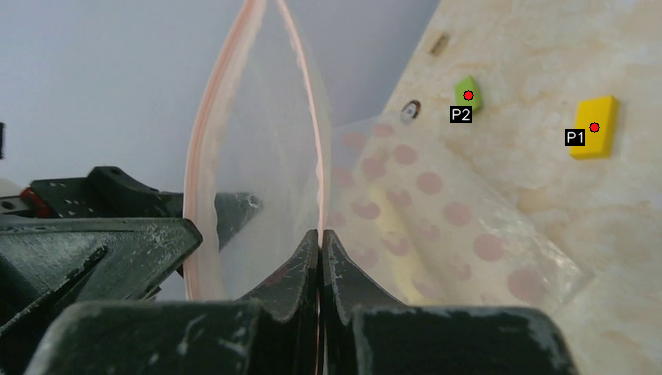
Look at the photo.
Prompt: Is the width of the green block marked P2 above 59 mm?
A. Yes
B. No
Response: B.

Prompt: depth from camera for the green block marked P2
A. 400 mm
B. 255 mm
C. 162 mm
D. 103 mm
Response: A.

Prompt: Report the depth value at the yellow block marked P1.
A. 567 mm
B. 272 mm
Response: B.

